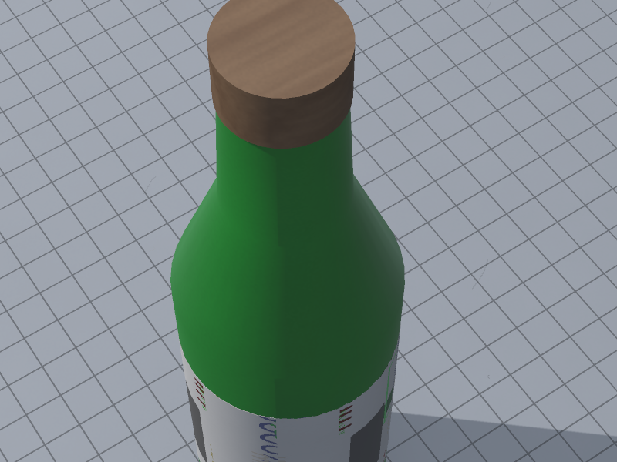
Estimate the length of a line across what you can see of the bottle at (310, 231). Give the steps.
True size ≈ 5.2 cm
Edge pixels: (184, 231), (391, 231)
Size in pixels = 391 − 184 = 207 px
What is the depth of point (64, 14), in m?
0.600
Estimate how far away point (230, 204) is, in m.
0.328
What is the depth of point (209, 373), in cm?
37.2
